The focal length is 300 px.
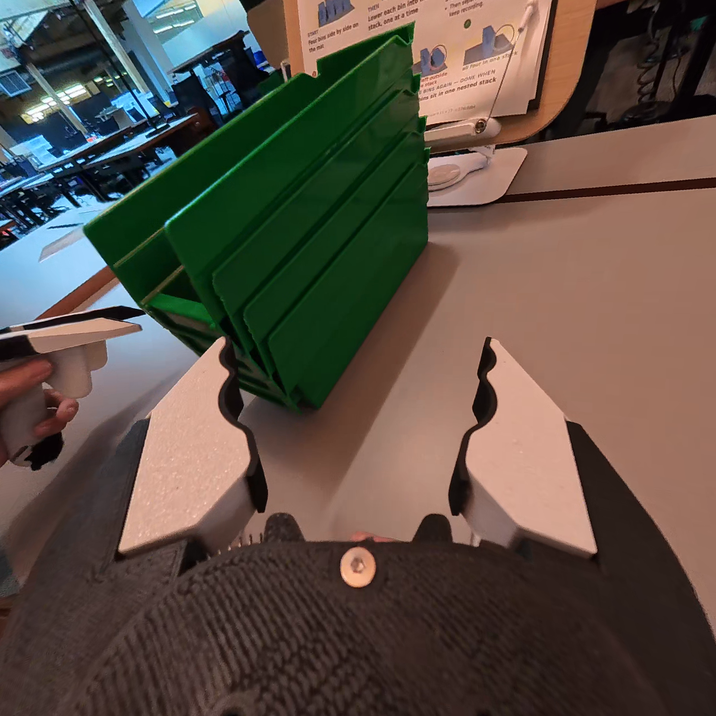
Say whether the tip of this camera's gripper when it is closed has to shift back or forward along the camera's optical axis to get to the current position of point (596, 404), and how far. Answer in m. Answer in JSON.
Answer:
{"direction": "forward", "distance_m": 0.052}

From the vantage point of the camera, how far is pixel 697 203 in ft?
0.95

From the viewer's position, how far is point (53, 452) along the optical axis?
0.28 m

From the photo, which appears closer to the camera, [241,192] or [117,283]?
[241,192]

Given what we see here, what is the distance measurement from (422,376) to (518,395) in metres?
0.17

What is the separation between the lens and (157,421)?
0.08m

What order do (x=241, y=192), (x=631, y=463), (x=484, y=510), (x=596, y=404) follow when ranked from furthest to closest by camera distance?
(x=596, y=404), (x=631, y=463), (x=241, y=192), (x=484, y=510)

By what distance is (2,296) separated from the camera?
78.9 cm

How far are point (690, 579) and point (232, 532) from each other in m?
0.21

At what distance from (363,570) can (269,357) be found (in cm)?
16.4

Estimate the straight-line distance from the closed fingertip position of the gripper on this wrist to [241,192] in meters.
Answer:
0.09

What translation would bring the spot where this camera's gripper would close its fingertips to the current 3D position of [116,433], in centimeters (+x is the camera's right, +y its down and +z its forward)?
(-27.0, 9.9, 18.4)

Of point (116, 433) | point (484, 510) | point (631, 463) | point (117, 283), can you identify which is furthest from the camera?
point (117, 283)

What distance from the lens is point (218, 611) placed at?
4.5 cm

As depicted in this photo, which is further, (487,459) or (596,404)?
(596,404)

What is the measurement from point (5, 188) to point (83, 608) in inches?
293.33

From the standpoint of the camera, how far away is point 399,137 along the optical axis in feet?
0.89

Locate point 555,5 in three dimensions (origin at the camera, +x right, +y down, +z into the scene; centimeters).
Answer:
(17.0, -30.5, 26.0)

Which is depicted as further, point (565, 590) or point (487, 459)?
point (487, 459)

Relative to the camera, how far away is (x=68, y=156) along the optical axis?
334.3 centimetres

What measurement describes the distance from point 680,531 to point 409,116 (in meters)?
0.35

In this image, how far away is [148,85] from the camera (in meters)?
4.95

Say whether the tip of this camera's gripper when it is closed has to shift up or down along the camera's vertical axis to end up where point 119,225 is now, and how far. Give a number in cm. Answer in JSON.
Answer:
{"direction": "up", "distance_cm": 7.1}

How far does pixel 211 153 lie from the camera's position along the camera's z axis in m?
0.23

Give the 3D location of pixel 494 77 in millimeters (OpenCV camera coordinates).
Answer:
(132, -271, 289)

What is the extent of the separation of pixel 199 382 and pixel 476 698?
95 millimetres

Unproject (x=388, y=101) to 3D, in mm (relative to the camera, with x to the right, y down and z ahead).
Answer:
(25, -208, 244)
